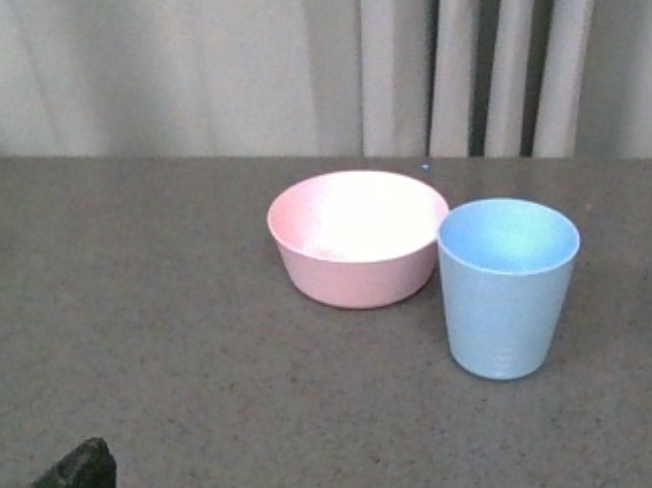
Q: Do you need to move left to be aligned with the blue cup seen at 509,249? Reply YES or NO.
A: NO.
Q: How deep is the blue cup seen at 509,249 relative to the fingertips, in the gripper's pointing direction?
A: Approximately 0.346 metres.
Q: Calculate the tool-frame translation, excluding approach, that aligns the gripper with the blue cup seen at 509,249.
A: Right by 0.069 metres; down by 0.155 metres.
